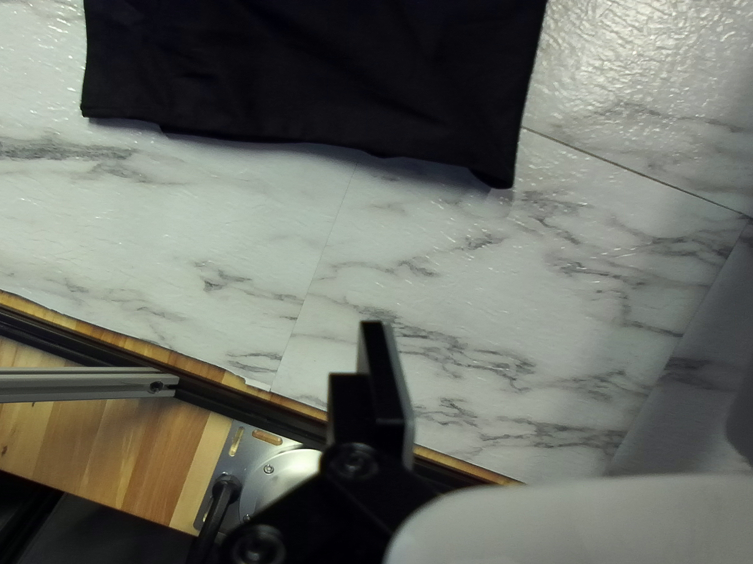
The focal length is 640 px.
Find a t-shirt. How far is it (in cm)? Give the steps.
Pixel: (316, 72)
Opposite edges: (82, 94), (526, 94)
Span in the image = 526 - 82 = 444 px
Real span ≈ 34.0 cm
Distance = focal length * real span / span in the image = 640 * 34.0 / 444 = 49.0 cm
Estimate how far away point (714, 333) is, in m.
0.539
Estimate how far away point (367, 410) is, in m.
0.123
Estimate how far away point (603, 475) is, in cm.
58.0
